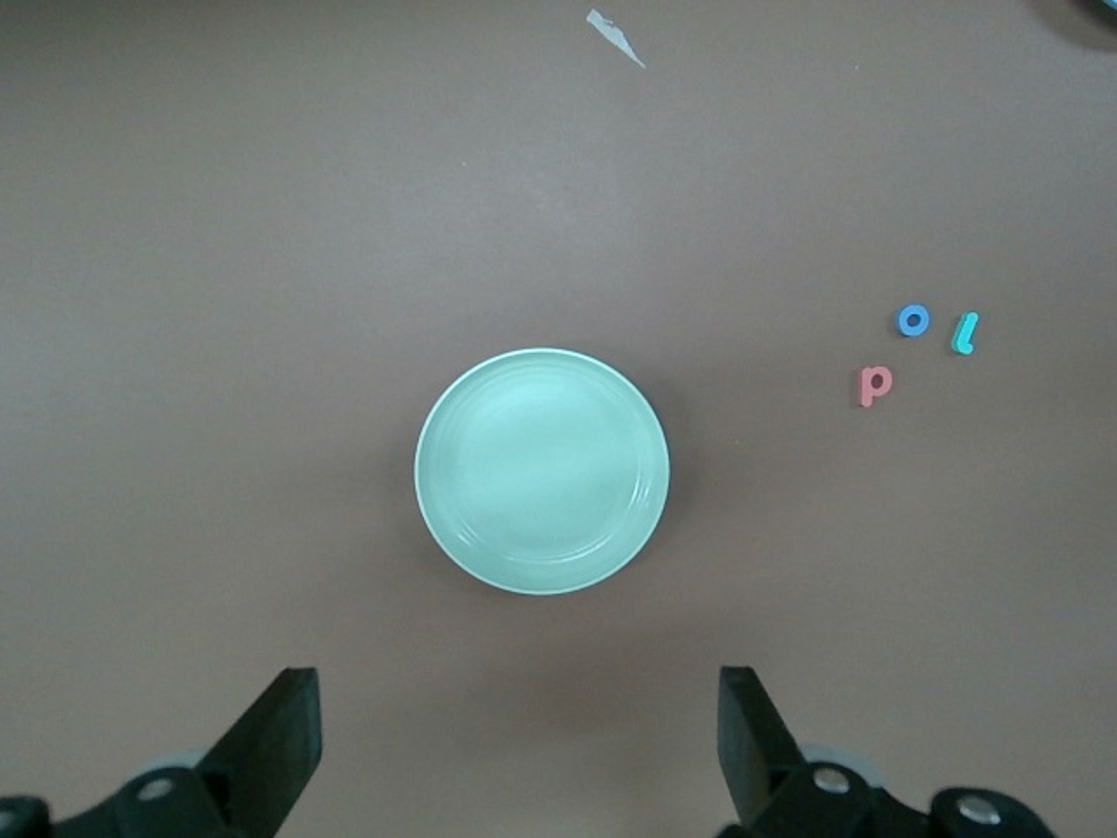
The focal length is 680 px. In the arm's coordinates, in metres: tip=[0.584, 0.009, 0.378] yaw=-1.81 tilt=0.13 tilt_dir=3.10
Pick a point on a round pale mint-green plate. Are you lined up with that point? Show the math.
Round pale mint-green plate: pixel (541, 458)
Spot straight below the gripper: (538, 400)
Offset right in the image: about 0.002 m
Offset up in the image: about -0.047 m
Image right, in the arm's axes = (cos(yaw), sin(yaw)) = (cos(-1.81), sin(-1.81)) = (-0.237, -0.972)
Image up, in the arm's axes = (-sin(yaw), cos(yaw)) = (0.972, -0.237)
Move = offset right * image right + offset up * image up = 0.002 * (-0.237, -0.972) + (-0.047) * (0.972, -0.237) = (-0.046, 0.009) m
Goal = tip + move = (0.584, 0.009) + (-0.046, 0.009) = (0.538, 0.018) m
Length of the move = sqrt((-0.046)^2 + 0.009^2) = 0.047 m
Lined up (within 0.02 m)? 0.047 >= 0.02, so no
